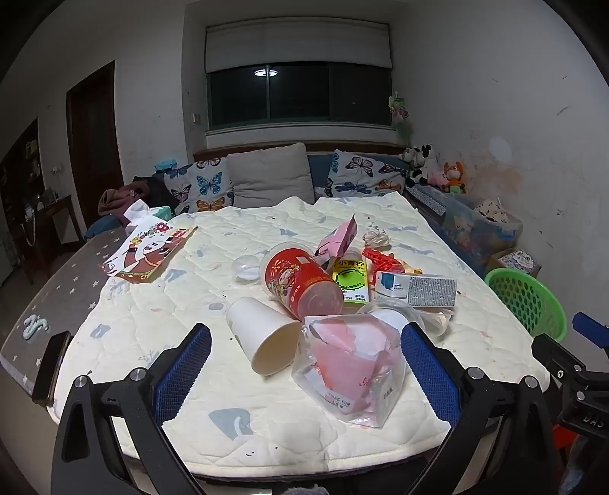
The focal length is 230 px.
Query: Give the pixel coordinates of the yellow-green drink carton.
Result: column 349, row 281
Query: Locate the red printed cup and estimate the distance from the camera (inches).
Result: column 301, row 285, 9.7 in
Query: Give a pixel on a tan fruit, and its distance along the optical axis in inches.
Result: Not in view.
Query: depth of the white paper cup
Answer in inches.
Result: About 8.7 in.
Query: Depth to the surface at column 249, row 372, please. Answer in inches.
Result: About 9.8 in.
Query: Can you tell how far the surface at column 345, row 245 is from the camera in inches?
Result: About 12.7 in.
